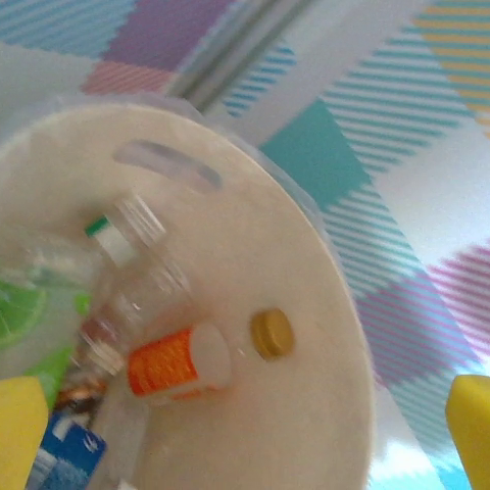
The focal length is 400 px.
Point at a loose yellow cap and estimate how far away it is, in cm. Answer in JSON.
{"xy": [273, 333], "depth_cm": 31.0}
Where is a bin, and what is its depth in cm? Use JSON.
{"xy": [315, 408], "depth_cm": 28.2}
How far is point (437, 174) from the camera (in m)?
0.32
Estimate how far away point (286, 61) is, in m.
0.36
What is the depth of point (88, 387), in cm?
34.3
